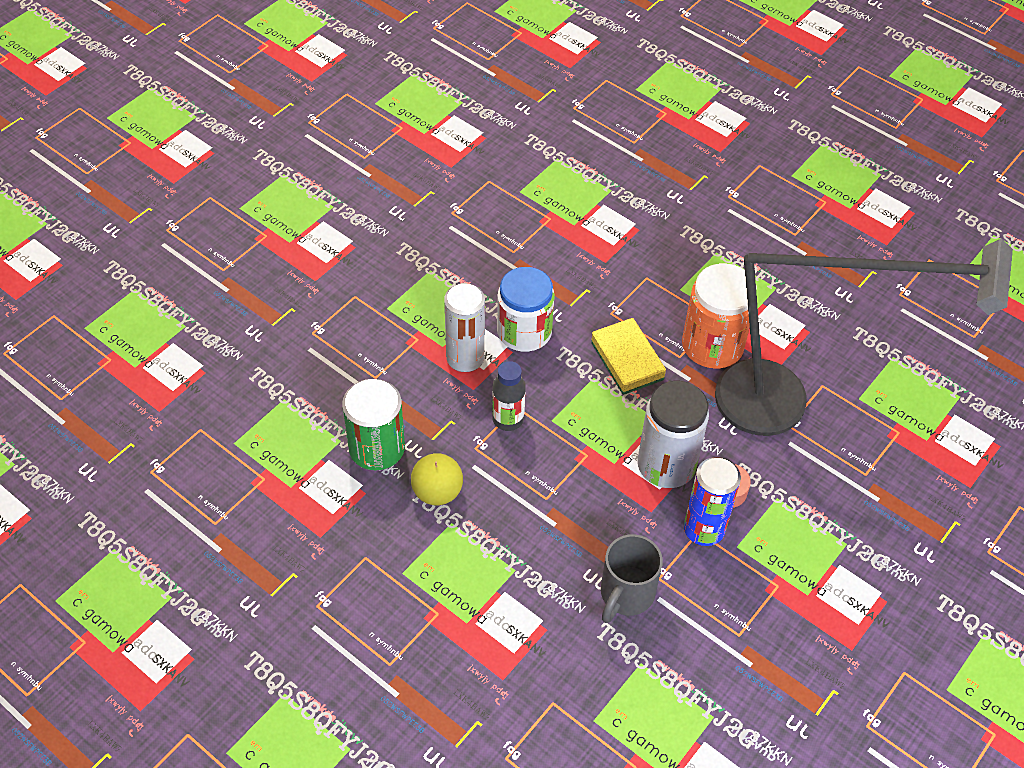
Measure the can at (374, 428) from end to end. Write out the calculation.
Real size ≈ 12.3 cm
Edges: (368, 379), (380, 469)
Size in the image = sqrt((380 - 368)^2 + (469 - 379)^2) = 91 px
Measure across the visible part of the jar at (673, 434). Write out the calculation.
Real size ≈ 7.5 cm
Edges: (643, 427), (702, 441)
Size in the image = sqrt((702 - 643)^2 + (441 - 427)^2) = 61 px
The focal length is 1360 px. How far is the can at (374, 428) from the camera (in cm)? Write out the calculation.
Depth = focal length * real size / size in the image = 1360 * 12.3 / 91 = 183.8 cm
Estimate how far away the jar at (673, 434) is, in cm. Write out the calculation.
Depth = focal length * real size / size in the image = 1360 * 7.5 / 61 = 167.2 cm
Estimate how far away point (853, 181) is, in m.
2.093
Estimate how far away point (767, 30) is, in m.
2.296
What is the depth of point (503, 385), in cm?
174.1
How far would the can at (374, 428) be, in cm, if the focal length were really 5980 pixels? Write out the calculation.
Depth = focal length * real size / size in the image = 5980 * 12.3 / 91 = 808.3 cm
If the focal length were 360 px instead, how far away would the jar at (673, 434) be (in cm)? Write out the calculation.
Depth = focal length * real size / size in the image = 360 * 7.5 / 61 = 44.3 cm
